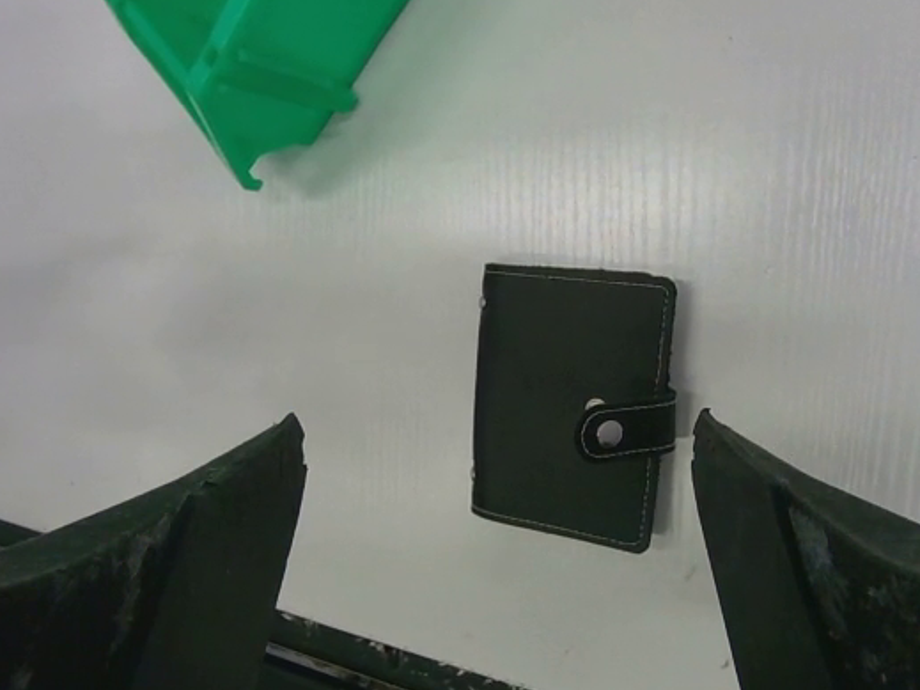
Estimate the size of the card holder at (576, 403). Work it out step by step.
Physical span ≈ 10.4 cm
Edge pixels: (569, 536), (582, 270)
Span in the image = √((582 − 569)² + (536 − 270)²) = 266 px
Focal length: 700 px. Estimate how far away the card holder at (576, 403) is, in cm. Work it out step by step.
Depth = focal length × physical span / span in the image = 700 × 10.4 / 266 = 27.4 cm
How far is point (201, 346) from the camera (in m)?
0.381
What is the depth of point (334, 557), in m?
0.350
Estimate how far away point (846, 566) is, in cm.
7.9
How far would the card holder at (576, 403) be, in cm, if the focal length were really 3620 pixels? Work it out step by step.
Depth = focal length × physical span / span in the image = 3620 × 10.4 / 266 = 141.5 cm
